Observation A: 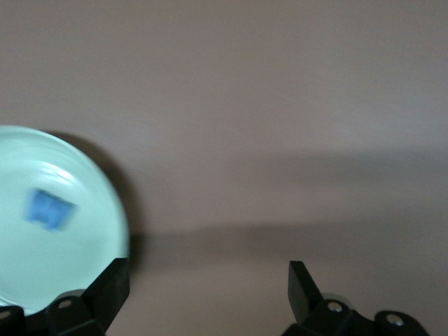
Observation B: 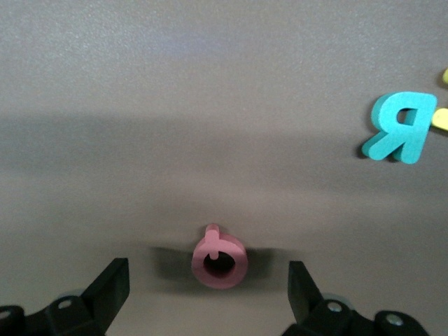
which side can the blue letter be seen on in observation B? right
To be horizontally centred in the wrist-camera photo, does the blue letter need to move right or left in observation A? right
